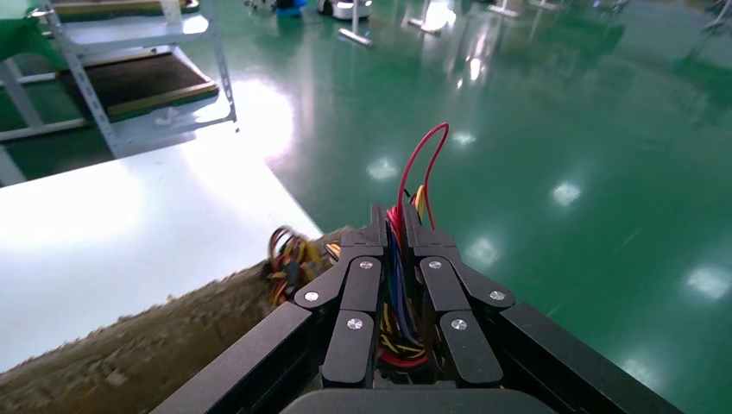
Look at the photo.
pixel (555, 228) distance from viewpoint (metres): 1.8
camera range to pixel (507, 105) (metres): 2.7
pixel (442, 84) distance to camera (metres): 3.0
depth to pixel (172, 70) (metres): 1.8
